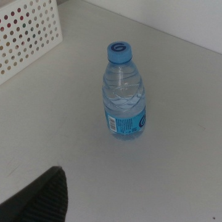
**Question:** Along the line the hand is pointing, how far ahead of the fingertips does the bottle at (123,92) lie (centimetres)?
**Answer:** About 26.4 centimetres.

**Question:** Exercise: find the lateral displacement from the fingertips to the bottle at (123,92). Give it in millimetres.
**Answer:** 26 millimetres left.

